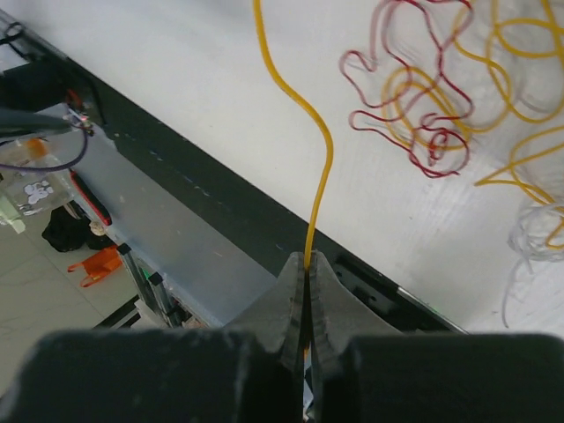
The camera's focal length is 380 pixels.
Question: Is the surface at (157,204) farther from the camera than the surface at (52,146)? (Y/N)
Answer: N

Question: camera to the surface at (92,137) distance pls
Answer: 66.3 centimeters

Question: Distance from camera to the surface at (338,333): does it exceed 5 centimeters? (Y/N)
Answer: Y

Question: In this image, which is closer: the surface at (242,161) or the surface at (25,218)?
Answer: the surface at (242,161)

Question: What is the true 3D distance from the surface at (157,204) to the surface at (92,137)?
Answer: 16.7 centimeters

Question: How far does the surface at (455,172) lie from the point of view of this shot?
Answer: 22.2 centimeters

